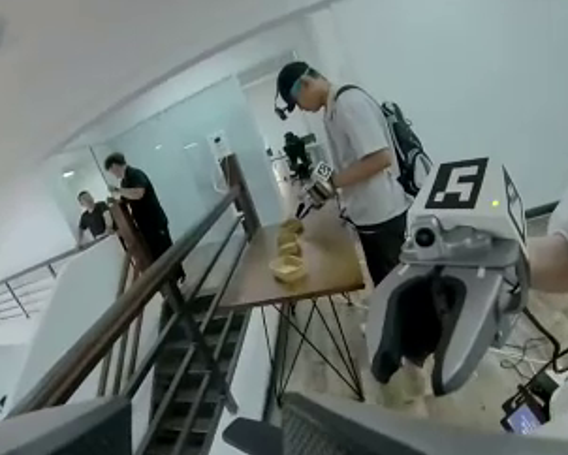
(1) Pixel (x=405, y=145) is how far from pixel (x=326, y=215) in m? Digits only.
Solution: 0.58
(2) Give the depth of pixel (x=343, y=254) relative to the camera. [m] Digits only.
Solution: 1.25
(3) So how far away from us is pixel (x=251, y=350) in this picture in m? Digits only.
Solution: 1.78
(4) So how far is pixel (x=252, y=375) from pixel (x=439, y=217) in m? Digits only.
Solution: 1.65
